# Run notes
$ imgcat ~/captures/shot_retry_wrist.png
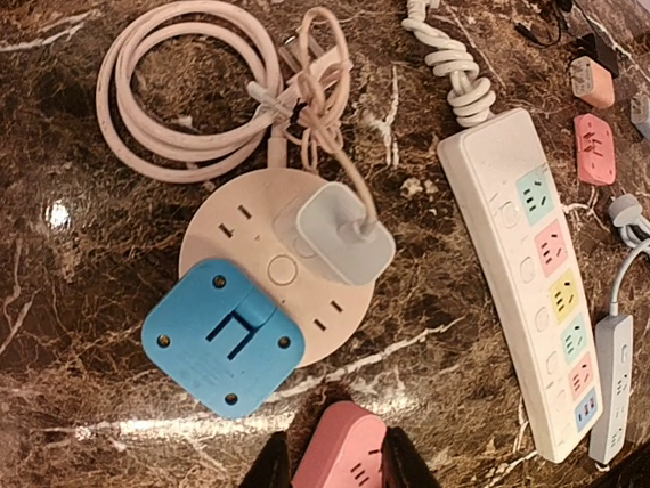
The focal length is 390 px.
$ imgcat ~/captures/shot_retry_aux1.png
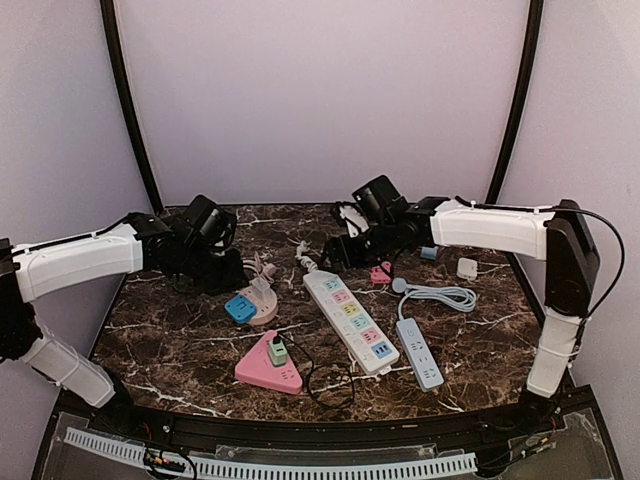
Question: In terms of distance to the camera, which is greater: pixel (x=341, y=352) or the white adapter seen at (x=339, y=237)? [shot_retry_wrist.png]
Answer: Pixel (x=341, y=352)

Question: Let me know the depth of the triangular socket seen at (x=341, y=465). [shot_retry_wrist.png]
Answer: 19.2 cm

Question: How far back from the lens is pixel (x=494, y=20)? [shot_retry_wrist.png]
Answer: 27.8 cm

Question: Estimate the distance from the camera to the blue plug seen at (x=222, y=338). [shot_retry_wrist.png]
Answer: 16.2 cm

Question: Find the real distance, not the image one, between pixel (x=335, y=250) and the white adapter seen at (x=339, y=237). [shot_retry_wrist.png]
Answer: 0.5 cm

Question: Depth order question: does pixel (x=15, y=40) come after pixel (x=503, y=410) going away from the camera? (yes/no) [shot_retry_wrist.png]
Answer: No

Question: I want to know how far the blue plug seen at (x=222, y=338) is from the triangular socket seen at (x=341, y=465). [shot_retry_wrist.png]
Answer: 10.2 cm

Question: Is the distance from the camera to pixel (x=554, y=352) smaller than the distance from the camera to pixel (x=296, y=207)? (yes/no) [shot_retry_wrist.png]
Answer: No

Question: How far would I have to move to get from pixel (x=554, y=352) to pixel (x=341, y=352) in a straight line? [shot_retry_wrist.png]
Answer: 16.9 cm

